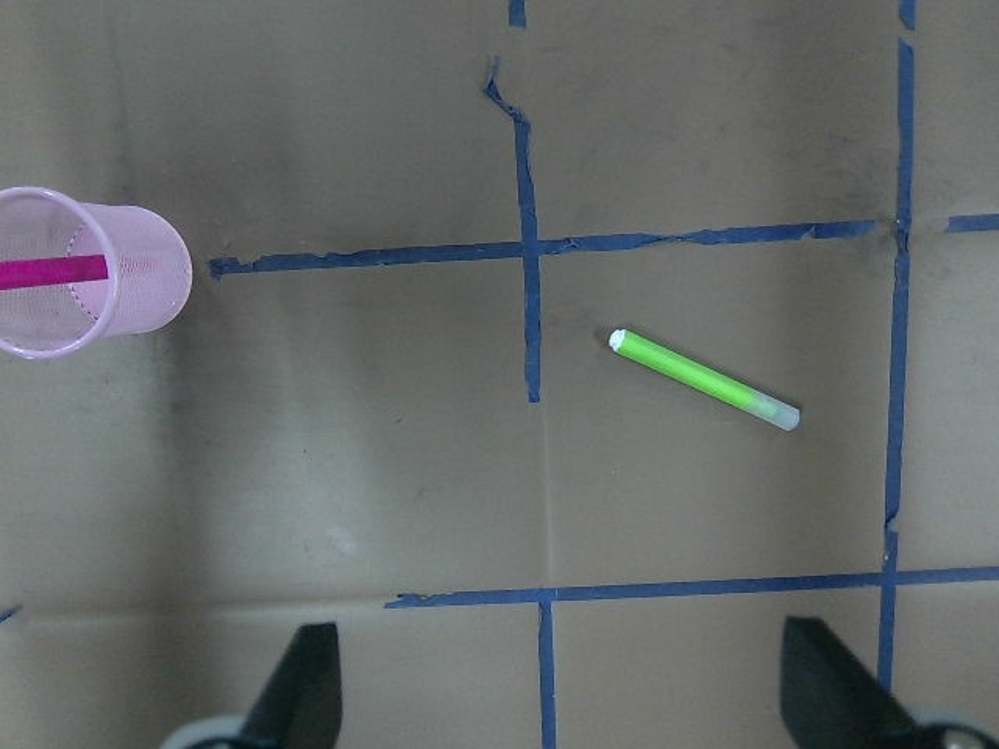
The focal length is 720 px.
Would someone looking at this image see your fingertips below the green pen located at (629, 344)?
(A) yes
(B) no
A
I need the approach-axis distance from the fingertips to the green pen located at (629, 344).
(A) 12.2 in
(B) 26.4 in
A
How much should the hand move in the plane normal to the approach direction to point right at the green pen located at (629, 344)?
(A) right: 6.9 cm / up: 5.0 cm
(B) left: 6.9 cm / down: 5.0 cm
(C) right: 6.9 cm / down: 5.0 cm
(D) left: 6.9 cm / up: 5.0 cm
A
